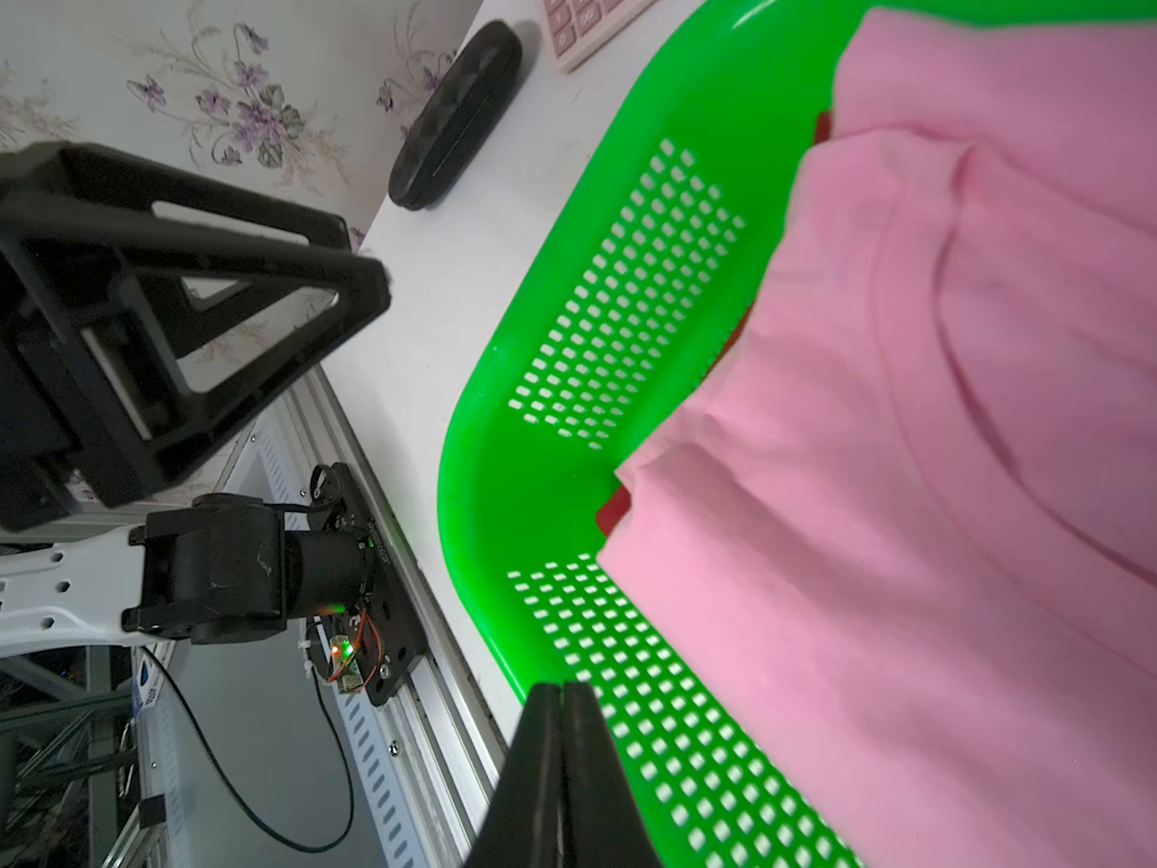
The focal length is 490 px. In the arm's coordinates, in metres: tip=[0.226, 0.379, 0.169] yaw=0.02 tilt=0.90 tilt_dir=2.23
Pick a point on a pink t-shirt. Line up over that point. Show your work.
Pink t-shirt: pixel (978, 450)
Where the gripper would land: (709, 642)
Gap right in the picture: about 0.077 m
Gap up in the picture: about 0.055 m
Picture right, in the arm's axes = (cos(yaw), sin(yaw)) = (cos(0.02), sin(0.02)) = (1.000, 0.020)
Picture up, in the arm's axes = (-sin(yaw), cos(yaw)) = (-0.020, 1.000)
Move = gap right * picture right + gap up * picture up = 0.077 * (1.000, 0.020) + 0.055 * (-0.020, 1.000) = (0.076, 0.057) m
New position = tip + move = (0.226, 0.379) + (0.076, 0.057) = (0.302, 0.436) m
Length of the move = sqrt(0.076^2 + 0.057^2) = 0.095 m
Lined up to begin with (within 0.02 m)? 0.095 >= 0.02, so no
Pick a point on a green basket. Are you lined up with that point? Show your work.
Green basket: pixel (497, 392)
Where the gripper would land: (709, 642)
Gap right in the picture: about -0.083 m
Gap up in the picture: about 0.093 m
Picture right, in the arm's axes = (cos(yaw), sin(yaw)) = (cos(0.02), sin(0.02)) = (1.000, 0.020)
Picture up, in the arm's axes = (-sin(yaw), cos(yaw)) = (-0.020, 1.000)
Move = gap right * picture right + gap up * picture up = -0.083 * (1.000, 0.020) + 0.093 * (-0.020, 1.000) = (-0.085, 0.091) m
New position = tip + move = (0.226, 0.379) + (-0.085, 0.091) = (0.141, 0.470) m
Length of the move = sqrt((-0.085)^2 + 0.091^2) = 0.125 m
Lined up (within 0.02 m)? 0.125 >= 0.02, so no
